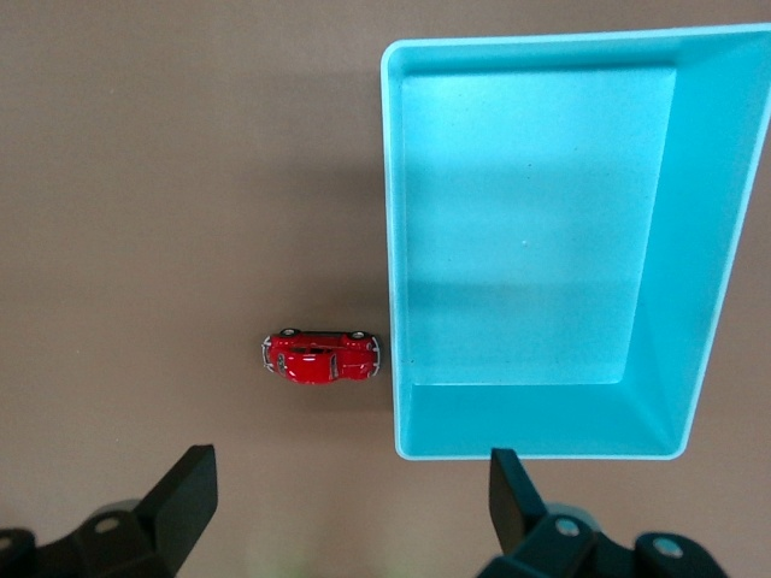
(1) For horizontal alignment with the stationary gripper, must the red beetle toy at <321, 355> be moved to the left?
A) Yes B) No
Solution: B)
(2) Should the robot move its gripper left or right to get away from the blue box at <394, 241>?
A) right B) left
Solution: B)
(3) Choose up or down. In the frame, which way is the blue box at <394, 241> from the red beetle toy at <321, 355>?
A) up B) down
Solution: A)
